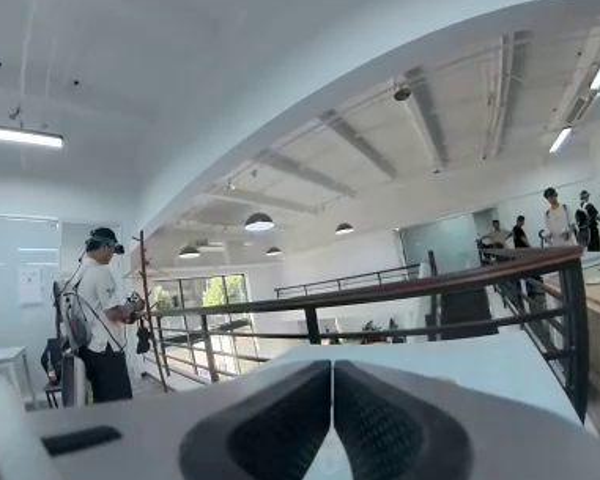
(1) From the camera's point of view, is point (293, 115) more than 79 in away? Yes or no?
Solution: No.
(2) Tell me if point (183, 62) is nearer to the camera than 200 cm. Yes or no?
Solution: No.
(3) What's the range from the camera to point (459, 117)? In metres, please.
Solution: 3.672 m.
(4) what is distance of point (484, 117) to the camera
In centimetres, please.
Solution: 357.0 cm.
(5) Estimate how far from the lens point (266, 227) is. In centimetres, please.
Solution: 418.3 cm.
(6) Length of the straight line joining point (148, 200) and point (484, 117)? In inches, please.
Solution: 238.4 in.
